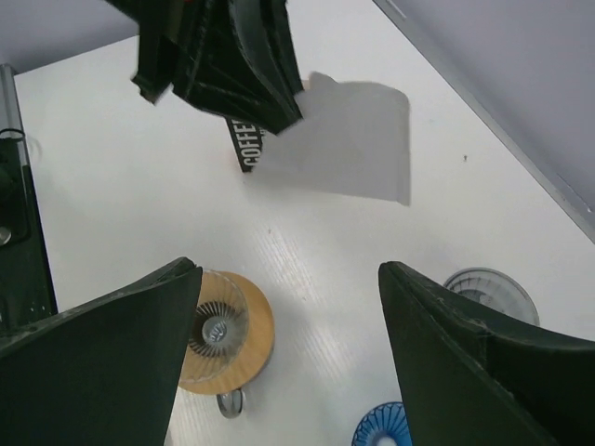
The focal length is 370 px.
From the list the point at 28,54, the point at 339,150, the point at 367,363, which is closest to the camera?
the point at 339,150

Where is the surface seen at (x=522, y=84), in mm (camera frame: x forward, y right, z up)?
(542, 341, 204)

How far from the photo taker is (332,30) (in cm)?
70.1

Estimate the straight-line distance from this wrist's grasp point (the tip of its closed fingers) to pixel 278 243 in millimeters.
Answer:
365

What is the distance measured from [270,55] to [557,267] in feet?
1.621

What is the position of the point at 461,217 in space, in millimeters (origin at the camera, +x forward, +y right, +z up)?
(522, 239, 3)

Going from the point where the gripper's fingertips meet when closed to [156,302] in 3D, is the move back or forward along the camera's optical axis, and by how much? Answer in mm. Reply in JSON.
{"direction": "back", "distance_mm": 46}

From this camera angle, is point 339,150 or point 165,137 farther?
point 165,137

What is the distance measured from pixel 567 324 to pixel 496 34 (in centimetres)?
42.5

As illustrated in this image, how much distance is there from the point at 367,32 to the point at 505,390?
75.0 centimetres

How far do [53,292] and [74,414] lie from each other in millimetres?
522

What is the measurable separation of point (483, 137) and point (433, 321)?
57.7 cm

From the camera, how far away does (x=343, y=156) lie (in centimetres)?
22.0

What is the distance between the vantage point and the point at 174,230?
0.527m

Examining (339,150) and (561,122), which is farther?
(561,122)

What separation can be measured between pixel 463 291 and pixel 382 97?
31.7 centimetres

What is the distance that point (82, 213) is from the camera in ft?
1.789

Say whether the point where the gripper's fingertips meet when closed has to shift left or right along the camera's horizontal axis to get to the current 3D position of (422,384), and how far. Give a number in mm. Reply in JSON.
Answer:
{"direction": "right", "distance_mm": 38}

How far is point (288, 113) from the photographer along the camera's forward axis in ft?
0.706

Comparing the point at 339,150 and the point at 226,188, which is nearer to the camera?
the point at 339,150

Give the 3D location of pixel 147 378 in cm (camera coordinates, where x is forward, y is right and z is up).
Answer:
(9.8, -4.0, -4.3)

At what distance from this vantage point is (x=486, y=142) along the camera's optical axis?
22.71 inches

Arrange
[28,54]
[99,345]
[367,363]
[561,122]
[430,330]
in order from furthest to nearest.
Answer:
[28,54] > [561,122] > [367,363] > [430,330] > [99,345]

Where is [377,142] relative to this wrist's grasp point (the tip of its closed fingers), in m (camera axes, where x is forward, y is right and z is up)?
(0.060, 0.050, 0.063)

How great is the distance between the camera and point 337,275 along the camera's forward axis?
0.490 m

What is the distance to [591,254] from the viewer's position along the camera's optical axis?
49.2 cm

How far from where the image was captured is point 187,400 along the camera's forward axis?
430 mm
